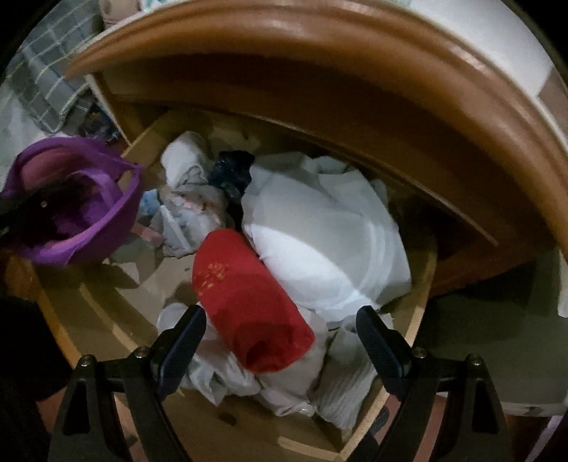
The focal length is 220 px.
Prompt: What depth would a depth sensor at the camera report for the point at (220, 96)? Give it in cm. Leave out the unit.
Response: 11.0

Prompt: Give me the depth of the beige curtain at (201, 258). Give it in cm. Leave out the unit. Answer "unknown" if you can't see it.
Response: unknown

